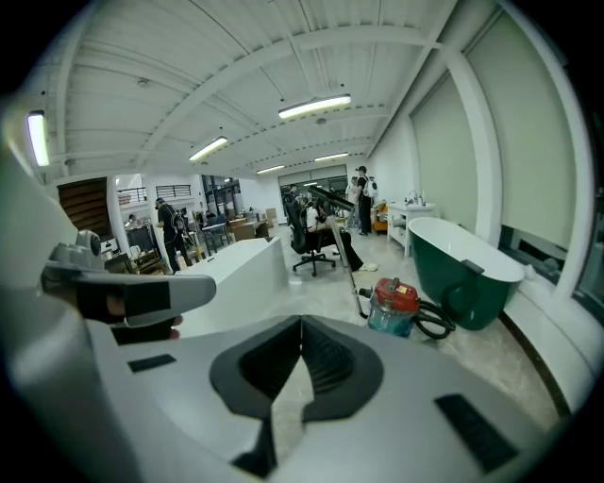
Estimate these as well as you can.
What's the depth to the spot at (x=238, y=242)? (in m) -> I'd say 2.1 meters.
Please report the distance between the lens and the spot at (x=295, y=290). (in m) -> Around 1.7 meters.
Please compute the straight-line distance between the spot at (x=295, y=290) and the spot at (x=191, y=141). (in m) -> About 3.8 meters, straight-line.
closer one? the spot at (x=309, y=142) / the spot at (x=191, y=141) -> Pretty sure it's the spot at (x=191, y=141).
